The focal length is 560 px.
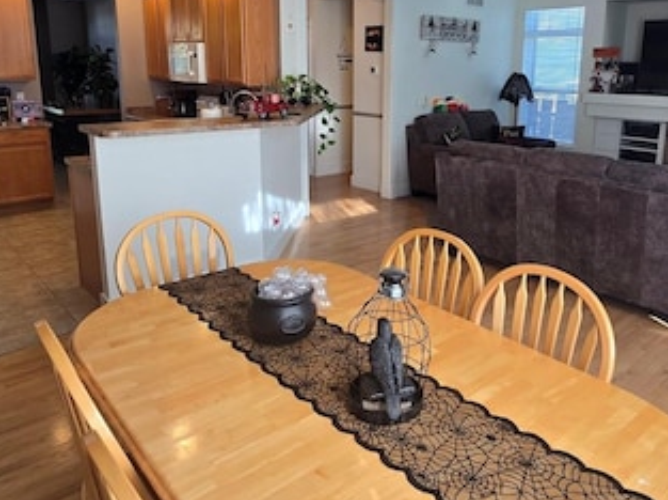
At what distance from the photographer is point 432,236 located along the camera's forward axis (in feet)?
6.57

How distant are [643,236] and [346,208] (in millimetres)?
3176

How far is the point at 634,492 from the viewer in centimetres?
106

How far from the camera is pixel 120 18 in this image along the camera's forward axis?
248 inches

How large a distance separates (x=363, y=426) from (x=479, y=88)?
6216mm

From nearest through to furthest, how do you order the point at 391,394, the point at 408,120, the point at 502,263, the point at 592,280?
the point at 391,394, the point at 592,280, the point at 502,263, the point at 408,120

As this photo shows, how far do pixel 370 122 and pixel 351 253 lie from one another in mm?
2442

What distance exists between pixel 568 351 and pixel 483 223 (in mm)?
2498

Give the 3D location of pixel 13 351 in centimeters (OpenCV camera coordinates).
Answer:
(-160, 48, 317)

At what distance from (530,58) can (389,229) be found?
3.65m

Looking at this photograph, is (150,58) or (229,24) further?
(150,58)

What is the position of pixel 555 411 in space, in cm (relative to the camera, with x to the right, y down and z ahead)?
(52, 36, 130)

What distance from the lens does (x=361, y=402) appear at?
1323 mm

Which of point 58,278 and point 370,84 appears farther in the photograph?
point 370,84

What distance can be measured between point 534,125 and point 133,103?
502cm

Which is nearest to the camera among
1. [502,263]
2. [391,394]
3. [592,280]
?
[391,394]

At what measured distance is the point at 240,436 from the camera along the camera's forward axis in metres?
1.28

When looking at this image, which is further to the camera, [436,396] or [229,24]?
[229,24]

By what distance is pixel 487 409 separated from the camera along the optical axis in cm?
132

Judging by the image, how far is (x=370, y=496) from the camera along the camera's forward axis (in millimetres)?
1104

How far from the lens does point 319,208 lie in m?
5.75

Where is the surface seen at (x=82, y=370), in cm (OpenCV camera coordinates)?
(-66, 31, 165)

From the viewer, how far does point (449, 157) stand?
4.01m
